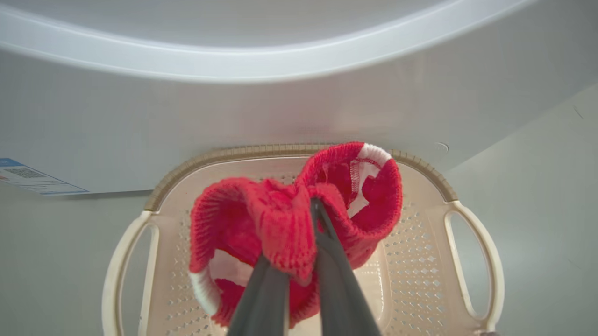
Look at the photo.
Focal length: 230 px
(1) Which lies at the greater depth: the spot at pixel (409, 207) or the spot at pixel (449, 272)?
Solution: the spot at pixel (409, 207)
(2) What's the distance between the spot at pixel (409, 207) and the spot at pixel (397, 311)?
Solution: 10.2 cm
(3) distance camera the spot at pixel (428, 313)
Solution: 19.2 cm
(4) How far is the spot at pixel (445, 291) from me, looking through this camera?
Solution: 18.6 cm
